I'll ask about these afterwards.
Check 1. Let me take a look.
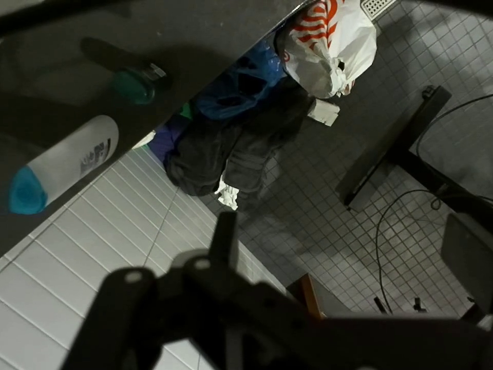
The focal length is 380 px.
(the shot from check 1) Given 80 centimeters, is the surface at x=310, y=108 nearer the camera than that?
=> no
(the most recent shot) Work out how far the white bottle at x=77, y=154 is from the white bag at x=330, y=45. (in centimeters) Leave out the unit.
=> 105.2
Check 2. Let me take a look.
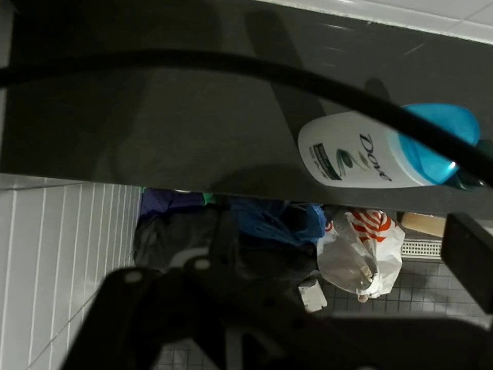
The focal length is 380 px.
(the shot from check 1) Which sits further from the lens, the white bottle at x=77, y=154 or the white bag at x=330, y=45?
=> white bag
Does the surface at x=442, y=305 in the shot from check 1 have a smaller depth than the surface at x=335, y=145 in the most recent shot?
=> no
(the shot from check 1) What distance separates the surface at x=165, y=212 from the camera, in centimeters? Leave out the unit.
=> 133.6
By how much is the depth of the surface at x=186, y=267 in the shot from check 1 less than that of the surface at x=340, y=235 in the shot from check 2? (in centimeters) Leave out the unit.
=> 115.0
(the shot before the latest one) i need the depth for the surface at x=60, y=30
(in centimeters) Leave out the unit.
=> 50.3
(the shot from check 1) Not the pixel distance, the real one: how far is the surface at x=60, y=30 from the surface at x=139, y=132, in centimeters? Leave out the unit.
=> 16.0
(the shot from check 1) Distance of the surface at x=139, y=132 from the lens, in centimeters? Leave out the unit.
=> 56.2
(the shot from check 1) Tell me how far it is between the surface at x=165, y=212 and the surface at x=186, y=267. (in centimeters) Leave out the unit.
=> 125.3
